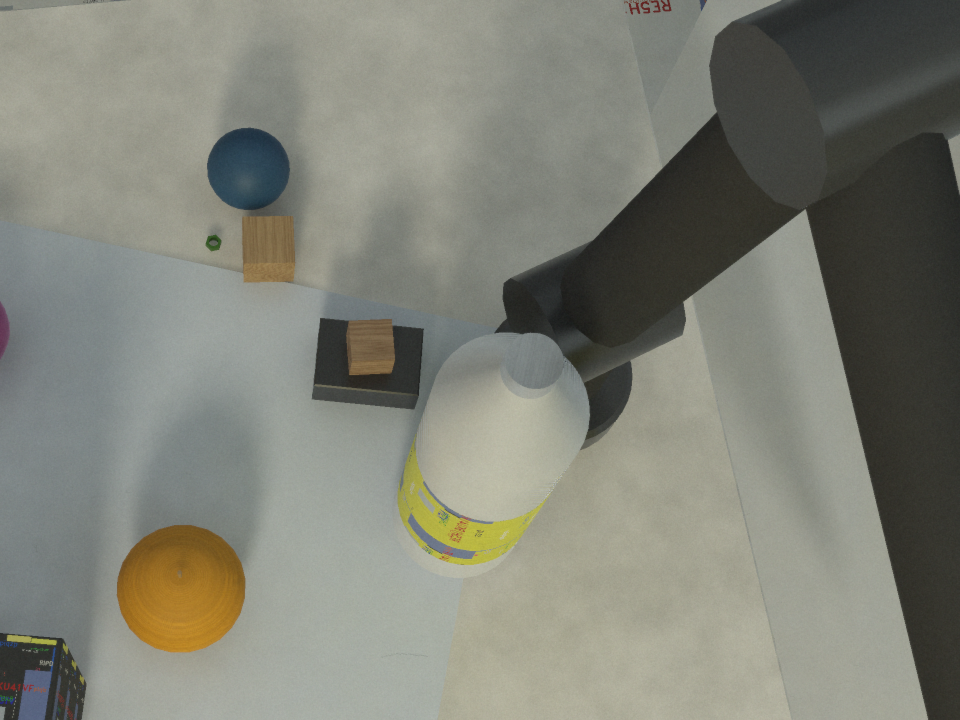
Camera distance of the cube at column 370, row 346?
~1.11 metres
Camera distance of pixel column 396, row 342?
~1.15 metres
Camera distance of pixel column 816, row 222?
~0.68 metres
Camera distance of pixel column 314, row 488?
~1.14 metres
Camera distance of the bottle at column 488, row 451?
~0.90 metres
Camera distance of the block at column 367, row 385?
~1.13 metres
How far is the cube at column 370, row 346 from pixel column 121, row 574?
~0.21 metres
What distance is pixel column 121, row 574 from the camera at?
~1.05 metres
